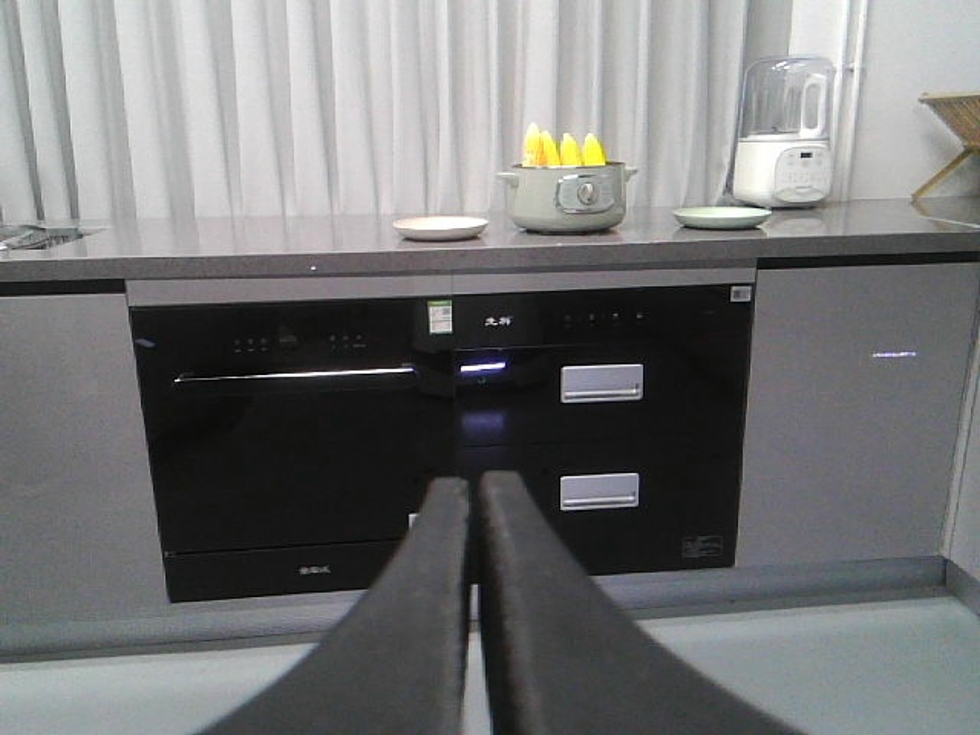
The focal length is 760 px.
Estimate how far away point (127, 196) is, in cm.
197.4
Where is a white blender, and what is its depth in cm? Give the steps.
Pixel: (786, 135)
Edges: (736, 130), (831, 133)
Size in pixels = √((831 - 736)² + (133 - 130)²) = 95 px
Real size ≈ 23.2 cm
Distance = focal length · real size / size in pixels = 760 · 23.2 / 95 = 185.6 cm
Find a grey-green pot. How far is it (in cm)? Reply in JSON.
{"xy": [567, 198], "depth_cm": 148.6}
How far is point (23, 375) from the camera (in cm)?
138.7
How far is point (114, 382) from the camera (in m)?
1.407
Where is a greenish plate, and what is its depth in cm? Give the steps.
Pixel: (723, 219)
Edges: (676, 218), (767, 218)
Size in pixels = 767 - 676 = 91 px
Real size ≈ 17.9 cm
Distance = focal length · real size / size in pixels = 760 · 17.9 / 91 = 149.5 cm
